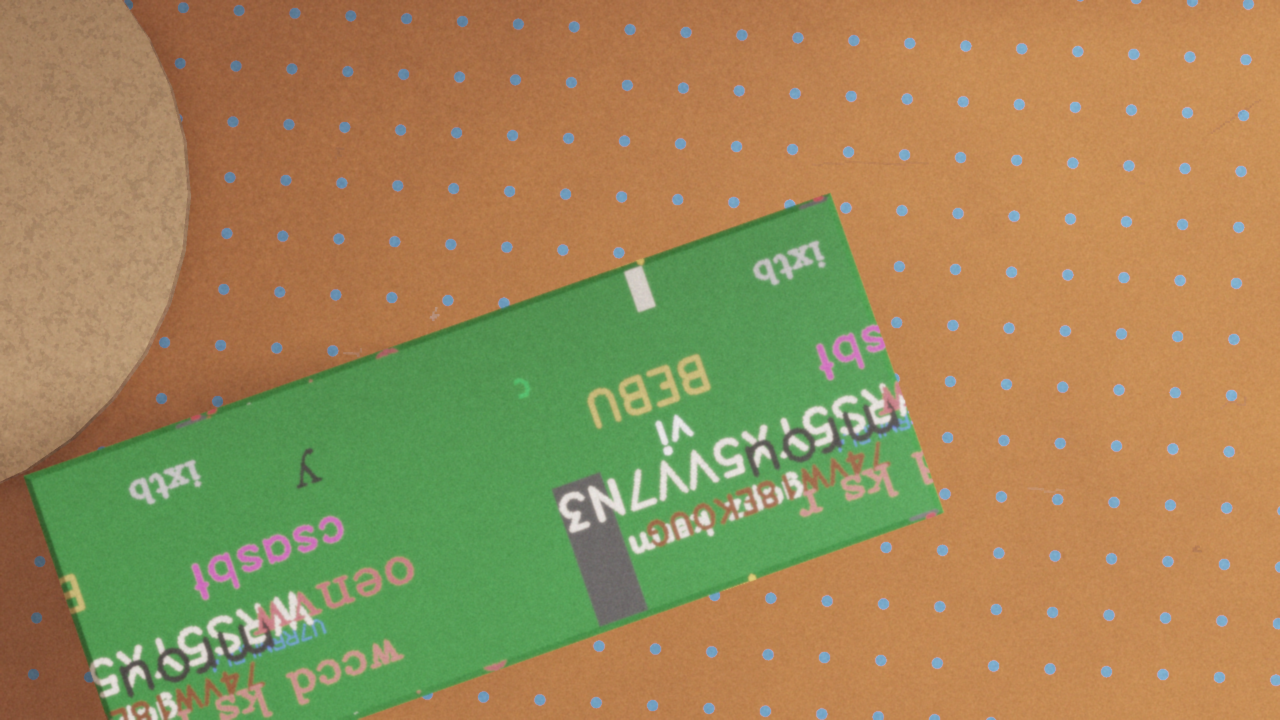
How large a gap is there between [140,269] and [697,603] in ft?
0.33

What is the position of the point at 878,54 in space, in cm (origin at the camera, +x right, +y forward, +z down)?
(3.8, 55.1, -4.8)

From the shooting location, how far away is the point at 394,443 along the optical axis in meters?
0.39

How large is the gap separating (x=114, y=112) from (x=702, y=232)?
0.09 metres

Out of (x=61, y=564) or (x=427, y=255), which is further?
(x=427, y=255)

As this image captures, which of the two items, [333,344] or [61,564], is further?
[333,344]

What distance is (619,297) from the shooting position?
1.271ft

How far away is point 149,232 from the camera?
546 mm

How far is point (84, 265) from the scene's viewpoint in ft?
1.79

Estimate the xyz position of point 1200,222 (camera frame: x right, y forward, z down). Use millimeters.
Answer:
(88, 549, -22)

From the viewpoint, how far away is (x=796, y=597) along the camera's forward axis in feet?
1.79

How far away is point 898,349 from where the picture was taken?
0.55 m

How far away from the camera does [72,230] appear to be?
54.6 centimetres

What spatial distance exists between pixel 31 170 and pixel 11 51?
0.062 feet

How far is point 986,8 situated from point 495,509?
19.3 centimetres

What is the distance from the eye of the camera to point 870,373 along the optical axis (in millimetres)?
387
